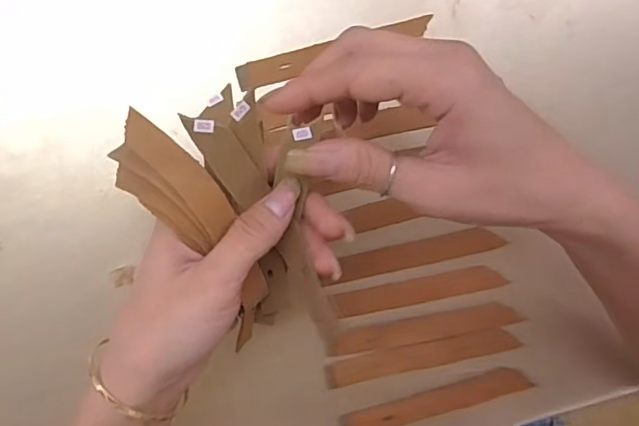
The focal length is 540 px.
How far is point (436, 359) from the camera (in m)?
0.352
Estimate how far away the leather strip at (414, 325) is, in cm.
35.4
